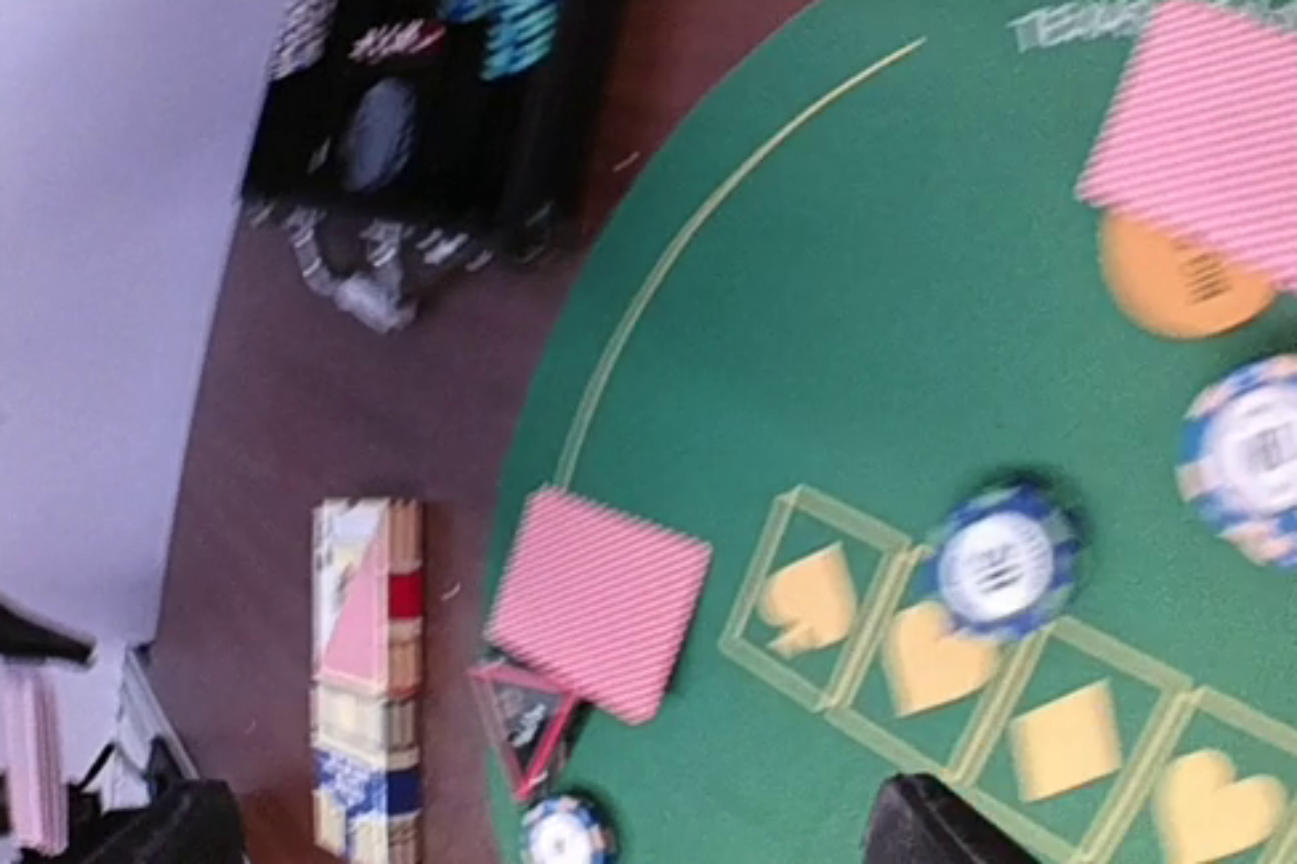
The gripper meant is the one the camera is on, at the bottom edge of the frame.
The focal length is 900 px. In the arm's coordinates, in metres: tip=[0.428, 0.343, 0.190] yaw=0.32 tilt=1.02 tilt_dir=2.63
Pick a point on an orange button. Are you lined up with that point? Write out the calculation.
Orange button: at (1181, 277)
Spot straight below the gripper: (1040, 676)
Error right in the image ≈ 0.053 m
Error up in the image ≈ 0.095 m
Image right, in the arm's axes = (cos(yaw), sin(yaw)) = (cos(0.32), sin(0.32)) = (0.949, 0.315)
Image up, in the arm's axes = (-sin(yaw), cos(yaw)) = (-0.315, 0.949)
Move = error right × image right + error up × image up = 0.053 × (0.949, 0.315) + 0.095 × (-0.315, 0.949) = (0.020, 0.107) m
Goal = tip + move = (0.428, 0.343) + (0.020, 0.107) = (0.448, 0.450) m
Length of the move = √(0.020² + 0.107²) = 0.109 m
Lined up (within 0.02 m)? 0.109 ≥ 0.02, so no
